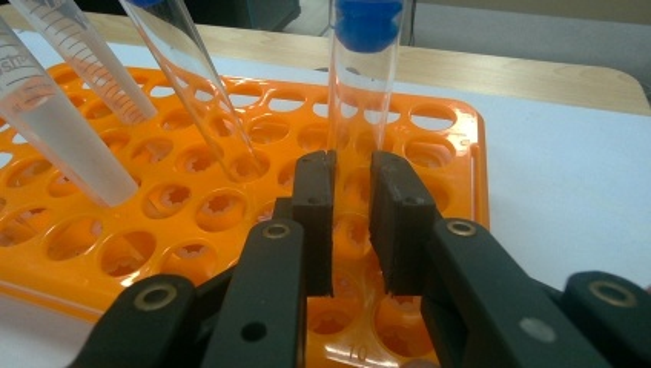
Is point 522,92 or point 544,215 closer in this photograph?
point 544,215

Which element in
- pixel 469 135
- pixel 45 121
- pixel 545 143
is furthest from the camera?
pixel 545 143

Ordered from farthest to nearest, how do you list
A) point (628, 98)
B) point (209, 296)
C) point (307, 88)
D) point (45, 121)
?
point (628, 98), point (307, 88), point (45, 121), point (209, 296)

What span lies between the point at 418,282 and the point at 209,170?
90 millimetres

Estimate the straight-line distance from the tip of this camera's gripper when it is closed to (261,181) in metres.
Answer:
0.04

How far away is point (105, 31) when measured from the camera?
405mm

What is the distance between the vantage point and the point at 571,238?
156 millimetres

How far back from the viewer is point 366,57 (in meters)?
0.06

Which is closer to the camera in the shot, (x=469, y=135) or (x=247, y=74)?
(x=469, y=135)

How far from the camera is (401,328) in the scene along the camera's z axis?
0.09 metres

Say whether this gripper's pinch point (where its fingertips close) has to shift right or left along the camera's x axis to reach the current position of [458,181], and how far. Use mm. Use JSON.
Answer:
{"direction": "right", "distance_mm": 39}

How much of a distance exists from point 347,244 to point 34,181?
0.430 ft

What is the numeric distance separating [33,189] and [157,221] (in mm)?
59

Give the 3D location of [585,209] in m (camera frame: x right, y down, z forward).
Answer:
(0.131, 0.013, 0.167)

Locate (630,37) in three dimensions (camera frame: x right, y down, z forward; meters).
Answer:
(1.439, -0.690, 1.568)

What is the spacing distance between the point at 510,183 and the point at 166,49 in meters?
0.17

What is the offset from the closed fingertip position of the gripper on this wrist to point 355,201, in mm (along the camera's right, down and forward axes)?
(-1, -2, -24)

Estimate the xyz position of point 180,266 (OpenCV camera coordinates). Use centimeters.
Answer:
(-4.6, 2.6, 10.6)

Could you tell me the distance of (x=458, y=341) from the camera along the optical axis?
2.58 inches

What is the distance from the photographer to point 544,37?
5.297ft

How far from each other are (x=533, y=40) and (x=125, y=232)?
1961mm

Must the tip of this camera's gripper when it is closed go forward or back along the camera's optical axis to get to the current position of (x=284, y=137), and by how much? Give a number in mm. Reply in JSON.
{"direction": "forward", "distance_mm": 30}

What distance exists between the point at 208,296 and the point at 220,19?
1.53 meters

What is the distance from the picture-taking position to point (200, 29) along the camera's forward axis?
39.3cm

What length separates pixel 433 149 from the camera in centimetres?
13.6

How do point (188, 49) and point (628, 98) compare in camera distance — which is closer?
point (188, 49)

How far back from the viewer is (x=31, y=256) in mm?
110
